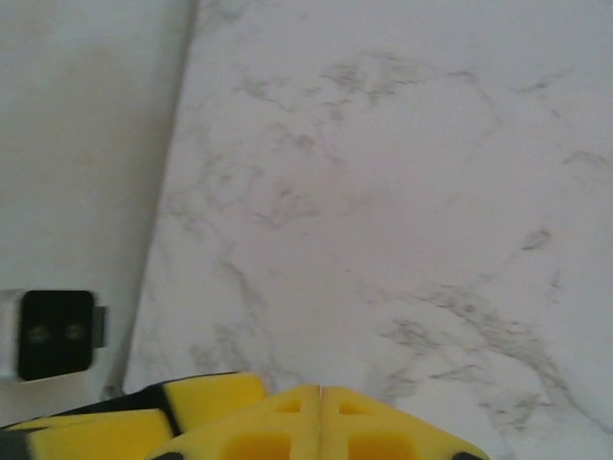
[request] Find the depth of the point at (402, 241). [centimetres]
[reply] 24.4 cm
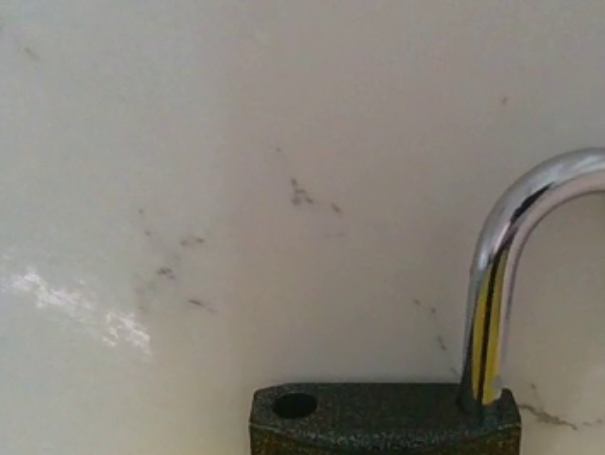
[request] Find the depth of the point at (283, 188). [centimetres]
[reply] 7.8 cm
